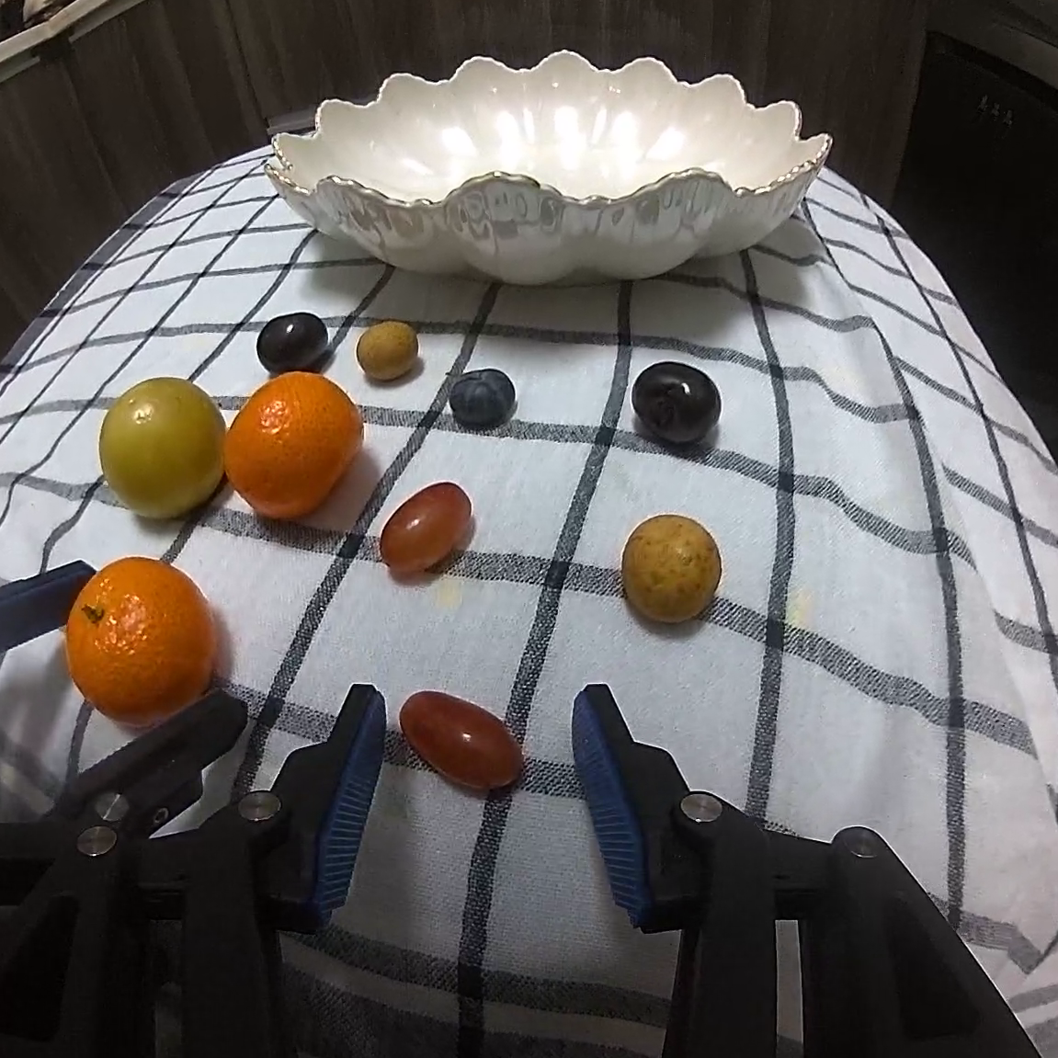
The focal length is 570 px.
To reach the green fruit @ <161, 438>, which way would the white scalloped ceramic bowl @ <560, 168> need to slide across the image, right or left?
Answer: left
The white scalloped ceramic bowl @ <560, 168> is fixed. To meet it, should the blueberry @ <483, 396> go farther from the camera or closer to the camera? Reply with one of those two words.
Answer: farther
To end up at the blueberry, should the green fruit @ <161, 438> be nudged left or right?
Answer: right
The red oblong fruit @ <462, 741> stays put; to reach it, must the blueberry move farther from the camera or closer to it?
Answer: closer
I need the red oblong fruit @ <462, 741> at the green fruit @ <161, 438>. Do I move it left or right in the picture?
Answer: left
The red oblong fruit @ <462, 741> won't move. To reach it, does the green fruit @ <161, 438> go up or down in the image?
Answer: down
